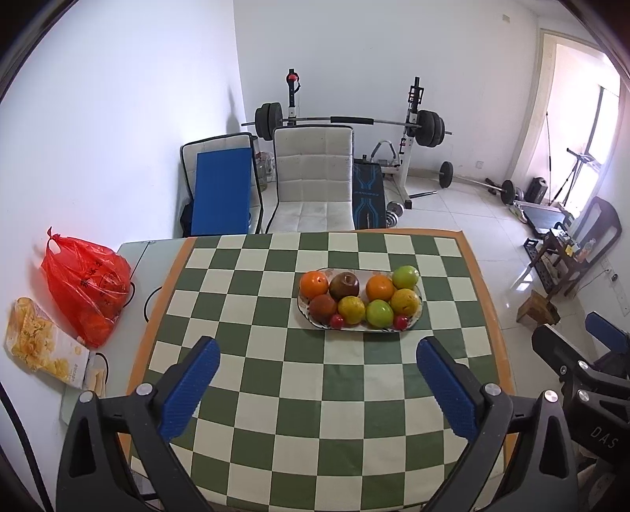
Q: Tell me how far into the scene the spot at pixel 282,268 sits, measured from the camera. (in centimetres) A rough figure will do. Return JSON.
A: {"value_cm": 60}
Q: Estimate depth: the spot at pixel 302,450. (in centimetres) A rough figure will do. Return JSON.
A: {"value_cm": 34}
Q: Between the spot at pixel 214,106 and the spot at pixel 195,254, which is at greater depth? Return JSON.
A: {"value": "spot at pixel 214,106"}
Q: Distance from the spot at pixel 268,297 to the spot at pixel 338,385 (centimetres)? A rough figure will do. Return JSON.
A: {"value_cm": 25}
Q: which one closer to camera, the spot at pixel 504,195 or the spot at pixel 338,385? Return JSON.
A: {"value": "spot at pixel 338,385"}
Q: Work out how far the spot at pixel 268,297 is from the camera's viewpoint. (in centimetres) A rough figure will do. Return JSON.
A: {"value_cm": 55}
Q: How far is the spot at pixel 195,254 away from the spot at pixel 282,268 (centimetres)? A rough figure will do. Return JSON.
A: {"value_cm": 27}
